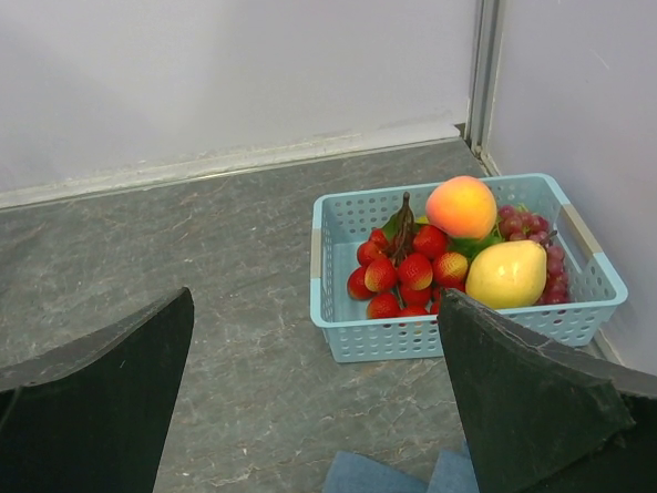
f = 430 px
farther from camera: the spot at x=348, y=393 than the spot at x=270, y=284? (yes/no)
No
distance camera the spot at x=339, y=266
57.4 centimetres
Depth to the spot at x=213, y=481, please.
40.4 centimetres
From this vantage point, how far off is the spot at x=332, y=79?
73.2 centimetres
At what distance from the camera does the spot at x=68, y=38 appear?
65.1 centimetres
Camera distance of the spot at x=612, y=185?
45.3 centimetres
